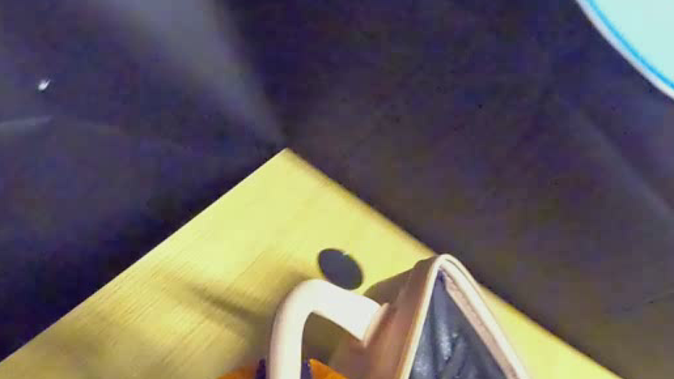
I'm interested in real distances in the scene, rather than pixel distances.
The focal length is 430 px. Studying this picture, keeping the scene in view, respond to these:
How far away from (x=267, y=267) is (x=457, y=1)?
12.61 inches

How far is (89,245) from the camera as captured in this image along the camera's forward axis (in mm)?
475

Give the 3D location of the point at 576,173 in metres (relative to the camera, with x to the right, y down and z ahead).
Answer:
(0.250, -0.017, 0.386)

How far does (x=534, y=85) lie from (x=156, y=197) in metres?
0.475

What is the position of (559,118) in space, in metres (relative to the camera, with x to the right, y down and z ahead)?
(0.216, -0.074, 0.358)

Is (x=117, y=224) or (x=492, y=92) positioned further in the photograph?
(x=117, y=224)

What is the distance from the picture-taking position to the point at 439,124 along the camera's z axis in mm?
427

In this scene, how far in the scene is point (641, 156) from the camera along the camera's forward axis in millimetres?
337

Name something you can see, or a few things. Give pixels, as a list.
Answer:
- suitcase (444, 350)

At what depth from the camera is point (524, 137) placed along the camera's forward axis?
390 millimetres

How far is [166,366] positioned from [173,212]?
331 mm

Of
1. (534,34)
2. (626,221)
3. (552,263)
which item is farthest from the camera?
(552,263)

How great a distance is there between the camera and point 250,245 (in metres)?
0.387

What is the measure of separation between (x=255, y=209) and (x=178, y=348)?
201 mm

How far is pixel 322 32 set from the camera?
1.319 ft

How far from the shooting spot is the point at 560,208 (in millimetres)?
423

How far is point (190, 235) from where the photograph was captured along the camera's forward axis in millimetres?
354

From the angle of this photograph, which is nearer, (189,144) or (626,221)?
(626,221)
